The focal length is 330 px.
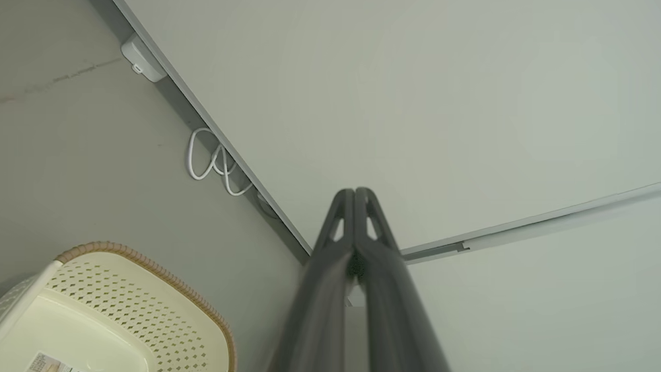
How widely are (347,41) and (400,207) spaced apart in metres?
0.427

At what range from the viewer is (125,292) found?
46.1cm

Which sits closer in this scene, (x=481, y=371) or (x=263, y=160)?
(x=263, y=160)

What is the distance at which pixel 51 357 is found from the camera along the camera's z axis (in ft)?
1.399

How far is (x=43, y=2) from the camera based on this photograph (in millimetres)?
559

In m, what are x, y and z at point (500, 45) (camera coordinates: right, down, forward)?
(0.317, -0.263, 0.561)

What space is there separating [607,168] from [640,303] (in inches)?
22.31

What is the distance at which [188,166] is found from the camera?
75.0 cm

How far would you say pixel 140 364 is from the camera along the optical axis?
52.2cm

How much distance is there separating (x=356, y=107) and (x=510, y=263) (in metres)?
0.647

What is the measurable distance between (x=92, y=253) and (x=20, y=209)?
18.2 cm

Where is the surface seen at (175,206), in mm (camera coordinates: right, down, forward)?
(-314, 41, 687)

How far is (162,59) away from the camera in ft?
2.217

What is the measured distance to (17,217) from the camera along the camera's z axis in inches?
17.79

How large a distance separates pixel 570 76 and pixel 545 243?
46.6 cm

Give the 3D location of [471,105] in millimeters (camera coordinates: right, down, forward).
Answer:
(294, -168, 637)

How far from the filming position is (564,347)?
106.8 cm

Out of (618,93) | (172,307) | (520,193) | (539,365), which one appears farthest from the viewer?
(539,365)

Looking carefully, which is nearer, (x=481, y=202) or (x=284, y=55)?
(x=284, y=55)

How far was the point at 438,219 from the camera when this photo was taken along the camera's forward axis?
0.834 meters

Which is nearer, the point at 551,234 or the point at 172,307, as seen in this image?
the point at 172,307

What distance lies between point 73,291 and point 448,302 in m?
0.958

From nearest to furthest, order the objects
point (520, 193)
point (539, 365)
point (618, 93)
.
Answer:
point (618, 93), point (520, 193), point (539, 365)
